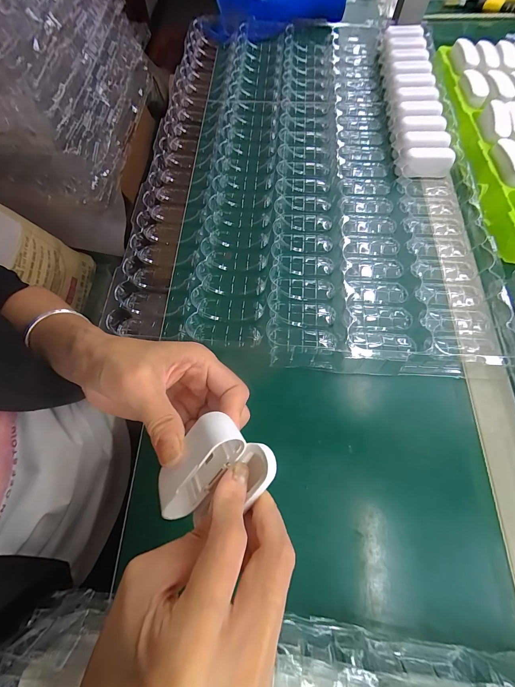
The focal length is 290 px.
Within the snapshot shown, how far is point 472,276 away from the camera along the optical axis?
316 millimetres

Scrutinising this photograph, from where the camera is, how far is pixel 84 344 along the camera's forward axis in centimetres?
21.3

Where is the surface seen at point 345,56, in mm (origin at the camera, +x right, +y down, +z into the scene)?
(142, -465, 456)

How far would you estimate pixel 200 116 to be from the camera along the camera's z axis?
16.42 inches

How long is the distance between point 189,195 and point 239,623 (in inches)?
15.27

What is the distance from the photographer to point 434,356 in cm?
28.2

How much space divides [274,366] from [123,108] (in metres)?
0.99

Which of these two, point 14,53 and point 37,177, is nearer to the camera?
point 14,53

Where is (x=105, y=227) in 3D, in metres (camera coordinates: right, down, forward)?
(-0.483, -0.371, 0.907)

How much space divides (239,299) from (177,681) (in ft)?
0.87

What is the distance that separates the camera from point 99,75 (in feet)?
2.31

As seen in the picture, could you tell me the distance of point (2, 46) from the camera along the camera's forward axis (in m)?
0.47

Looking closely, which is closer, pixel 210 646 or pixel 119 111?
pixel 210 646

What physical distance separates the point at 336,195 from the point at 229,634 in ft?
1.33

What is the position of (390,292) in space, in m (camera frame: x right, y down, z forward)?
(0.141, -0.057, 0.313)

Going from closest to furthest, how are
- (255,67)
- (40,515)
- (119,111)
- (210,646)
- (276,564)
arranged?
(210,646) → (276,564) → (40,515) → (255,67) → (119,111)

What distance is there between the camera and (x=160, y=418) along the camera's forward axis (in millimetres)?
181

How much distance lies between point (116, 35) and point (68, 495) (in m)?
1.13

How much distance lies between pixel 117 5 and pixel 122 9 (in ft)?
0.11

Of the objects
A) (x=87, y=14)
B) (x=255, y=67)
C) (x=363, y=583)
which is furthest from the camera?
(x=87, y=14)

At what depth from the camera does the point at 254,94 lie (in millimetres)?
434

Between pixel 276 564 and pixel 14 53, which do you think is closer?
pixel 276 564

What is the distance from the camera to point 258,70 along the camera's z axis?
45.9 cm
